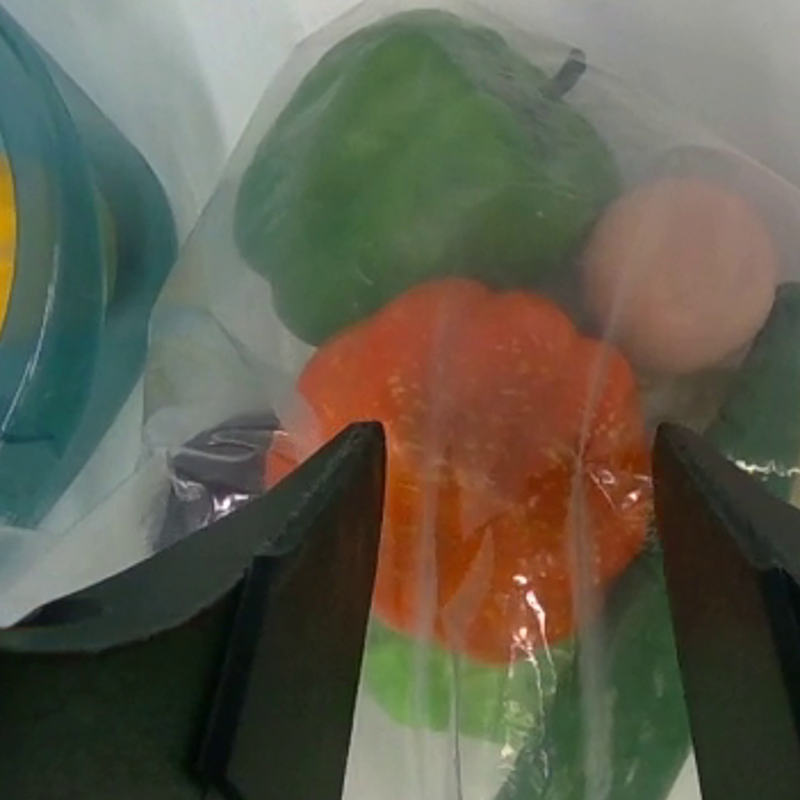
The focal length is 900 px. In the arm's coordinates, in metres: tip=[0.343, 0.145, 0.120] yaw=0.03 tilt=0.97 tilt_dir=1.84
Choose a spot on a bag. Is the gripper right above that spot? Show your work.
Bag: pixel (459, 242)
Spot straight below the gripper: (534, 443)
Gap right in the image ≈ -0.019 m
Gap up in the image ≈ 0.038 m
Image right, in the arm's axes = (cos(yaw), sin(yaw)) = (cos(0.03), sin(0.03)) = (1.000, 0.030)
Image up, in the arm's axes = (-sin(yaw), cos(yaw)) = (-0.030, 1.000)
Move = gap right × image right + gap up × image up = -0.019 × (1.000, 0.030) + 0.038 × (-0.030, 1.000) = (-0.020, 0.037) m
Target = tip + move = (0.343, 0.145) + (-0.020, 0.037) = (0.323, 0.182) m
Distance to move = √((-0.020)² + 0.037²) = 0.042 m
Lined up (within 0.02 m)? 0.042 ≥ 0.02, so no
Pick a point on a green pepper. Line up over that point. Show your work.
Green pepper: pixel (422, 156)
Spot straight below the gripper: (534, 443)
Gap right in the image ≈ -0.028 m
Gap up in the image ≈ 0.057 m
Image right, in the arm's axes = (cos(yaw), sin(yaw)) = (cos(0.03), sin(0.03)) = (1.000, 0.030)
Image up, in the arm's axes = (-sin(yaw), cos(yaw)) = (-0.030, 1.000)
Move = gap right × image right + gap up × image up = -0.028 × (1.000, 0.030) + 0.057 × (-0.030, 1.000) = (-0.030, 0.056) m
Target = tip + move = (0.343, 0.145) + (-0.030, 0.056) = (0.313, 0.201) m
Distance to move = √((-0.030)² + 0.056²) = 0.064 m
Lined up before the move (within 0.02 m)? 0.064 ≥ 0.02, so no
